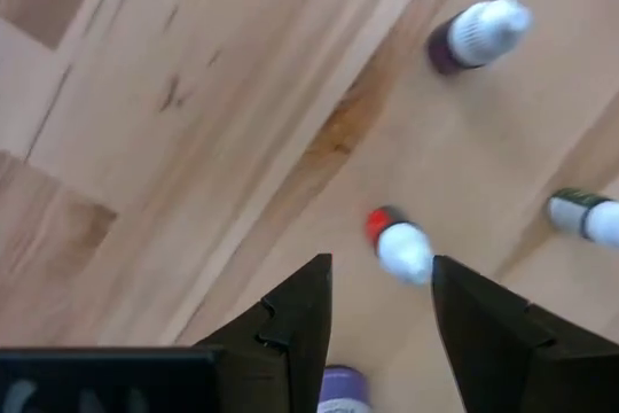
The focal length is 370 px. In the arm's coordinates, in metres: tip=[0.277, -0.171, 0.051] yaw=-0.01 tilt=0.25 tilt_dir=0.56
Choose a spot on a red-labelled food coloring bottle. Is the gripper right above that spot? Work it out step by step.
Red-labelled food coloring bottle: pixel (398, 244)
Going straight down, the gripper lands at: (373, 254)
Offset right in the picture ≈ 0.007 m
Offset up in the picture ≈ 0.004 m
Picture right, in the arm's axes = (cos(yaw), sin(yaw)) = (cos(-0.01), sin(-0.01)) = (1.000, -0.010)
Picture up, in the arm's axes = (-sin(yaw), cos(yaw)) = (0.010, 1.000)
Move = offset right * picture right + offset up * picture up = 0.007 * (1.000, -0.010) + 0.004 * (0.010, 1.000) = (0.007, 0.004) m
Target = tip + move = (0.277, -0.171) + (0.007, 0.004) = (0.284, -0.167) m
Length of the move = sqrt(0.007^2 + 0.004^2) = 0.008 m
Lined up (within 0.02 m)? 0.008 < 0.02, so yes
